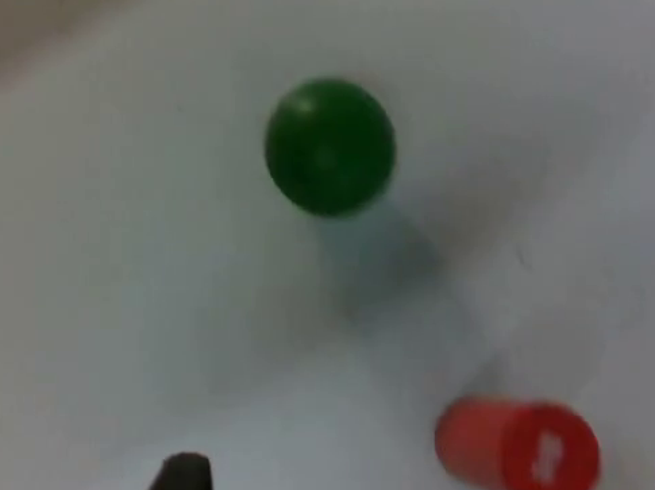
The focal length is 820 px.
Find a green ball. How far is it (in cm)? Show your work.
Position in the image: (330, 135)
Edges: (330, 80), (330, 216)
Span in pixels = 216 − 80 = 136 px
True span ≈ 4.3 cm
Distance from the camera = focal length × true span / span in pixels = 820 × 4.3 / 136 = 25.9 cm
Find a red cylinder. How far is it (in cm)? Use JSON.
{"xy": [531, 452], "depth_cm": 22.7}
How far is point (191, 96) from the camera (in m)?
0.302
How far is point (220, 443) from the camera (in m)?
0.284
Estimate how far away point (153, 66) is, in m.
0.303
